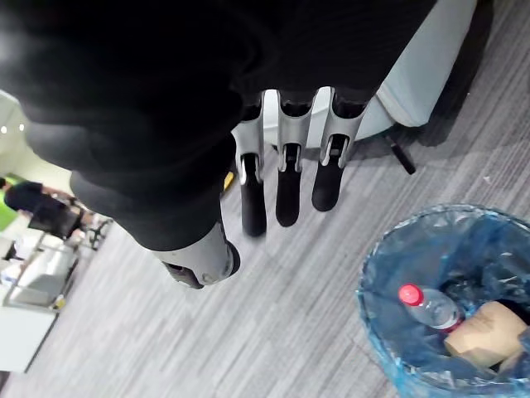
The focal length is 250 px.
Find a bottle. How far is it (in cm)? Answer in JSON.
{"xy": [426, 305], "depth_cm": 39.6}
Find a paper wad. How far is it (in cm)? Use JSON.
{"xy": [485, 337], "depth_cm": 33.7}
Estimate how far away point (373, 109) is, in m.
0.493
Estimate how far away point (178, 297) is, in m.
1.247
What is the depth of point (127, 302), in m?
1.658
